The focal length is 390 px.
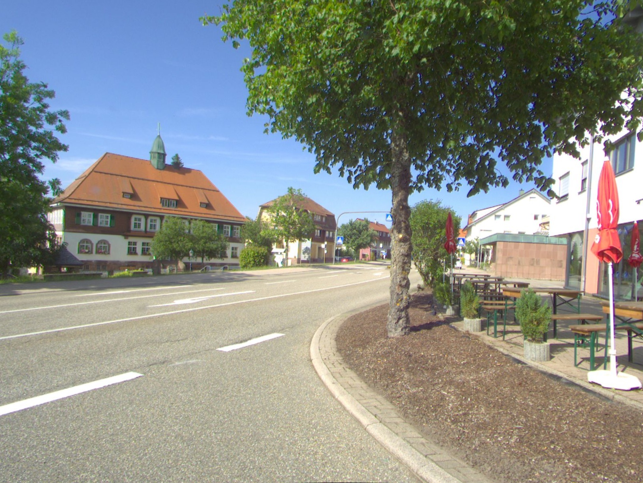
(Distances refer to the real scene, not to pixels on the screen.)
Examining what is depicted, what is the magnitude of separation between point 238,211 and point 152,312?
63650 millimetres

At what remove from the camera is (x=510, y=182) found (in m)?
7.77

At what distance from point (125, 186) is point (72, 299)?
5489cm

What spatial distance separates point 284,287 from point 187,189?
185 ft

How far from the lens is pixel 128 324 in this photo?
8255mm

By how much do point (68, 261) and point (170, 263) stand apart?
16295 mm

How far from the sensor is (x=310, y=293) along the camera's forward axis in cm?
1503

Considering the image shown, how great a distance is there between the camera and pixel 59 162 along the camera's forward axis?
702 inches

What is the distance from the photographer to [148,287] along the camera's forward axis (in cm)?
1535

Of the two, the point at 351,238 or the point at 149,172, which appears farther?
the point at 149,172

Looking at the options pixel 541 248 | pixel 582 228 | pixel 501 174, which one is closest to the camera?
pixel 501 174

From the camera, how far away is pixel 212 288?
15.7 metres

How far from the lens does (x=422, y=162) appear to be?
766cm

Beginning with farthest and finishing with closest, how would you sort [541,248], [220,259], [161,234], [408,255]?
[220,259], [161,234], [541,248], [408,255]

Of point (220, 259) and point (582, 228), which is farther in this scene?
point (220, 259)

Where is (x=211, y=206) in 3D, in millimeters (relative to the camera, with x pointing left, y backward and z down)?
(18729, -69027, -5729)

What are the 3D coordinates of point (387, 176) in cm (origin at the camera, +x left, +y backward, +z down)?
(-130, -775, -123)

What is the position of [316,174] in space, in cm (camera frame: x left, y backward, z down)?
(8, -840, -136)

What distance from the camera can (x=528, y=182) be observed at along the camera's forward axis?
7690 millimetres

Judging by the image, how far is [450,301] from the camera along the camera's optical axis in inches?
330

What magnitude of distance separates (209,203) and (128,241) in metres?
14.5

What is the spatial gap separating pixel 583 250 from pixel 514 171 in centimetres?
1048

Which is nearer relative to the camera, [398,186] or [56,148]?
[398,186]
